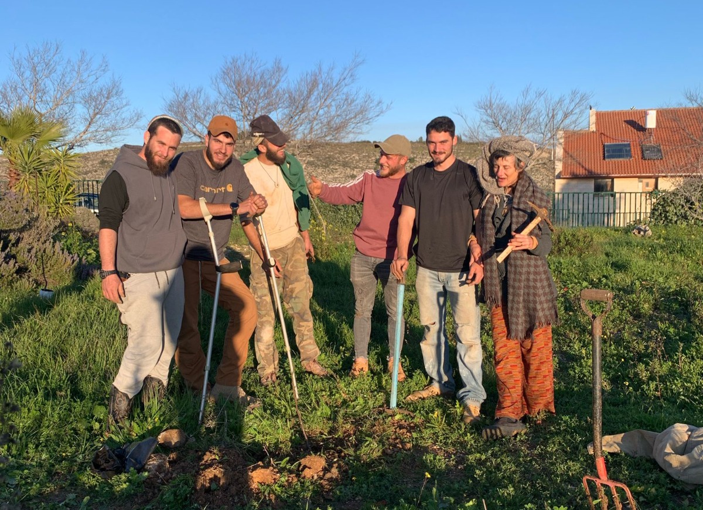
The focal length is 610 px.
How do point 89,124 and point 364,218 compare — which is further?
point 89,124

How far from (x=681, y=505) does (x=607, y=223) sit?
18655 mm

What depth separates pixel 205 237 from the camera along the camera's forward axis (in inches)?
201

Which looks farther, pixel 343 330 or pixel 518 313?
pixel 343 330

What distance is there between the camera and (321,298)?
8.74 m

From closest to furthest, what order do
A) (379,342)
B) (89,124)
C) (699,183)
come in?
(379,342), (699,183), (89,124)

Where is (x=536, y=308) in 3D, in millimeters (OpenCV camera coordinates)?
(1361, 395, 4488)

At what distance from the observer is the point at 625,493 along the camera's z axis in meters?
3.62

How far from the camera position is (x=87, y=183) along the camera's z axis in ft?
57.4

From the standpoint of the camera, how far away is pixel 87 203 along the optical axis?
59.5 ft

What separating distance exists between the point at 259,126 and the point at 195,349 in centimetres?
199

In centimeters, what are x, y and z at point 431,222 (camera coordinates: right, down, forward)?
(65, -27, 498)

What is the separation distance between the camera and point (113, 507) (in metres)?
3.50

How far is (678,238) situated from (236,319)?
422 inches

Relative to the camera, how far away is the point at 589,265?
32.9 feet

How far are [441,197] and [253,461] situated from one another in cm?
246

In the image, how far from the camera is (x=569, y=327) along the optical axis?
7145mm

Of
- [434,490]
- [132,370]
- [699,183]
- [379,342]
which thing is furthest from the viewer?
[699,183]

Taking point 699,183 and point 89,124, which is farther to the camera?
point 89,124

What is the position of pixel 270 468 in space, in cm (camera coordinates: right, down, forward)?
(-51, 134, 383)

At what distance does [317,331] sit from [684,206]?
1262 cm

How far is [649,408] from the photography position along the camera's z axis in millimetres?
4758

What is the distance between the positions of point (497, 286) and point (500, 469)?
1344mm
